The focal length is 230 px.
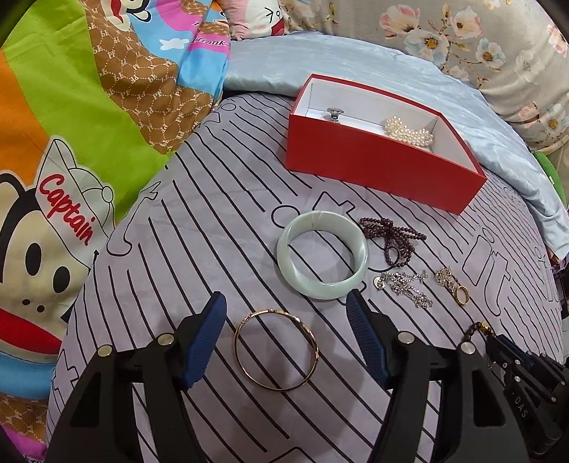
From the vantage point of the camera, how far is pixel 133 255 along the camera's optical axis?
16.4cm

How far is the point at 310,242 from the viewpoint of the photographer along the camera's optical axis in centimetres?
18.9

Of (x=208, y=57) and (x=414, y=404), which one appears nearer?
(x=414, y=404)

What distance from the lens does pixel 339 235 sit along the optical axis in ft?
0.63

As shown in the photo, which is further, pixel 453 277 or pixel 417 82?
pixel 417 82

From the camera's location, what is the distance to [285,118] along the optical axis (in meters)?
0.30

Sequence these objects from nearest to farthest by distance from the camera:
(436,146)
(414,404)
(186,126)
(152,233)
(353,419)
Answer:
(414,404) → (353,419) → (152,233) → (436,146) → (186,126)

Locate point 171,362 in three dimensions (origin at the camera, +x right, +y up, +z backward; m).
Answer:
(-0.040, -0.046, -0.064)

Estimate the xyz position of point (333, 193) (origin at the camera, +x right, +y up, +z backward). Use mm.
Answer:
(49, 38, -223)

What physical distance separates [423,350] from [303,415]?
99 mm

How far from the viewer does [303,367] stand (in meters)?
0.13

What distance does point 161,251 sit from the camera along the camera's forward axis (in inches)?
6.64

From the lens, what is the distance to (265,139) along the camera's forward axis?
267mm

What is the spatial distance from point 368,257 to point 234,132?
228 millimetres

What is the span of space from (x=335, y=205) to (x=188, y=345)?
7.00 inches

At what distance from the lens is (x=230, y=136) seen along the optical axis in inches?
10.60

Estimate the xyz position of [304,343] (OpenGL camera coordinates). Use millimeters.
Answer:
(14, -77, -143)

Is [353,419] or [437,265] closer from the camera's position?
[353,419]

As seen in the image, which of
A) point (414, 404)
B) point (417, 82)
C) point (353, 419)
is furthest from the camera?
point (417, 82)

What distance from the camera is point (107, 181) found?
18.8 cm

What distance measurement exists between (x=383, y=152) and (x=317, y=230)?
0.323 feet

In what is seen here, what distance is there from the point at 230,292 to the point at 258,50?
24.43 inches

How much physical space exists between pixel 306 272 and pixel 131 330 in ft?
0.48
